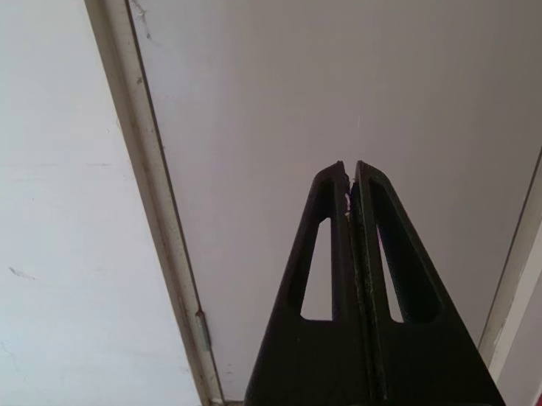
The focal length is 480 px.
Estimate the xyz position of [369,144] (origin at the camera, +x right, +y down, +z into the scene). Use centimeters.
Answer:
(13.4, -7.9, 63.3)

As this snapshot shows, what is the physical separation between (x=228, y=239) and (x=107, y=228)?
7.05 inches

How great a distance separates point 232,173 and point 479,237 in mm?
391

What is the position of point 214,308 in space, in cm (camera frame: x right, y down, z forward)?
(-9.9, 19.0, 87.0)

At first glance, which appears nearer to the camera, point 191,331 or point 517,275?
point 517,275

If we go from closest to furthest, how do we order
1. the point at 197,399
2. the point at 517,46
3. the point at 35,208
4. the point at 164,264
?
the point at 517,46 < the point at 35,208 < the point at 164,264 < the point at 197,399

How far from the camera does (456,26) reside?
20.83 inches

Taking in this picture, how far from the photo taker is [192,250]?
2.567 feet

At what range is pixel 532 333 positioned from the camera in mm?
793

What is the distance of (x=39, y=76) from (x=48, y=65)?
0.065 ft

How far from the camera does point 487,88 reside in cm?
57.1

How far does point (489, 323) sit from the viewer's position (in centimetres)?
84.4

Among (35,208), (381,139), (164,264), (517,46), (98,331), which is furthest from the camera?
(98,331)

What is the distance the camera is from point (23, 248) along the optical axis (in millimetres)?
768

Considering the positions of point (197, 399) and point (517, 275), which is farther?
point (197, 399)

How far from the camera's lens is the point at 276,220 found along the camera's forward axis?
0.729 meters

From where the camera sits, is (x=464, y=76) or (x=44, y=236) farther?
(x=44, y=236)

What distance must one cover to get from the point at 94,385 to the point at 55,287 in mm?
297

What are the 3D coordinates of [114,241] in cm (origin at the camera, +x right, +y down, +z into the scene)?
(-23.3, 5.8, 74.1)

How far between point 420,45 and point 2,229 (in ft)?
2.129

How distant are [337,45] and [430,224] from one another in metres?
0.313

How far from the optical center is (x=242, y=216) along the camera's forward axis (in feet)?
2.394

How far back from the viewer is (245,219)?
733 millimetres
